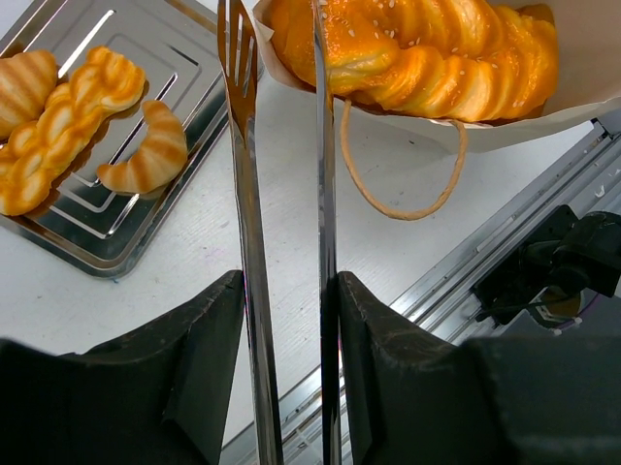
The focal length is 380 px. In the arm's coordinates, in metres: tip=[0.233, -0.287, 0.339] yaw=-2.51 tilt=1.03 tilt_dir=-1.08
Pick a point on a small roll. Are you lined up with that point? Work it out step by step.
Small roll: pixel (150, 160)
Spot straight below the gripper: (240, 283)
Gap right in the image ~ -0.104 m
Gap up in the image ~ 0.133 m
Image right, in the arm's axes = (cos(yaw), sin(yaw)) = (cos(-2.51), sin(-2.51)) = (-0.807, -0.590)
Image up, in the arm's axes = (-sin(yaw), cos(yaw)) = (0.590, -0.807)
Move = gap right * image right + gap up * image up = -0.104 * (-0.807, -0.590) + 0.133 * (0.590, -0.807) = (0.162, -0.046) m
Goal = tip + move = (0.233, -0.287) + (0.162, -0.046) = (0.395, -0.333) m
Distance to move = sqrt(0.162**2 + (-0.046)**2) = 0.168 m
Lined up (within 0.02 m)? 0.168 >= 0.02, so no
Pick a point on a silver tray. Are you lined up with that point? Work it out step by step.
Silver tray: pixel (145, 58)
Spot straight below the gripper: (240, 283)
Gap right in the image ~ -0.125 m
Gap up in the image ~ 0.273 m
Image right, in the arm's axes = (cos(yaw), sin(yaw)) = (cos(-2.51), sin(-2.51)) = (-0.807, -0.590)
Image up, in the arm's axes = (-sin(yaw), cos(yaw)) = (0.590, -0.807)
Move = gap right * image right + gap up * image up = -0.125 * (-0.807, -0.590) + 0.273 * (0.590, -0.807) = (0.262, -0.147) m
Goal = tip + move = (0.233, -0.287) + (0.262, -0.147) = (0.495, -0.434) m
Distance to move = sqrt(0.262**2 + (-0.147)**2) = 0.300 m
Lined up (within 0.02 m)? 0.300 >= 0.02, so no
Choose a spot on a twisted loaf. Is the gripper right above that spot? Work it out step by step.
Twisted loaf: pixel (58, 136)
Spot straight below the gripper: (240, 283)
Gap right in the image ~ -0.204 m
Gap up in the image ~ 0.159 m
Image right, in the arm's axes = (cos(yaw), sin(yaw)) = (cos(-2.51), sin(-2.51)) = (-0.807, -0.590)
Image up, in the arm's axes = (-sin(yaw), cos(yaw)) = (0.590, -0.807)
Move = gap right * image right + gap up * image up = -0.204 * (-0.807, -0.590) + 0.159 * (0.590, -0.807) = (0.258, -0.008) m
Goal = tip + move = (0.233, -0.287) + (0.258, -0.008) = (0.491, -0.295) m
Distance to move = sqrt(0.258**2 + (-0.008)**2) = 0.258 m
Lined up (within 0.02 m)? 0.258 >= 0.02, so no
